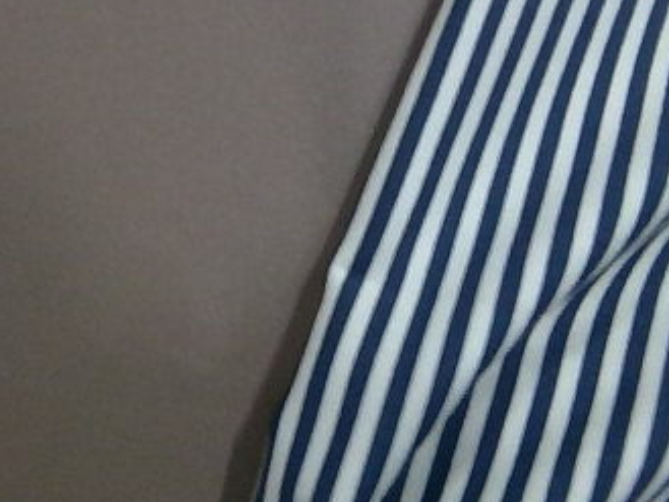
Question: Tell me the distance from the camera to the point at (283, 314). Reply in plain English.
Answer: In camera coordinates, the point at (283, 314) has a depth of 16.5 centimetres.

Question: Tell me the distance from the camera to the point at (421, 442). Reply in plain English.
Answer: In camera coordinates, the point at (421, 442) has a depth of 16.6 centimetres.

Question: Tell me the distance from the camera to the point at (322, 21). Reply in plain English.
Answer: In camera coordinates, the point at (322, 21) has a depth of 16.7 centimetres.

Question: Tell me the distance from the camera to the point at (615, 255). Reply in plain English.
Answer: In camera coordinates, the point at (615, 255) has a depth of 17.6 centimetres.

Question: Tell me the distance from the camera to the point at (17, 135). Reply in plain English.
Answer: In camera coordinates, the point at (17, 135) has a depth of 15.5 centimetres.

Question: Tell me the distance from the camera to the point at (421, 421). Reply in plain English.
Answer: In camera coordinates, the point at (421, 421) has a depth of 16.6 centimetres.

Question: Does the point at (330, 27) fall at a range of less than 30 centimetres from the camera? Yes or no?
Answer: Yes

Question: What's the 3D distance the point at (283, 314) to the point at (421, 421)? Reply in plain English.
Answer: As the crow flies, the point at (283, 314) to the point at (421, 421) is 3.0 centimetres.

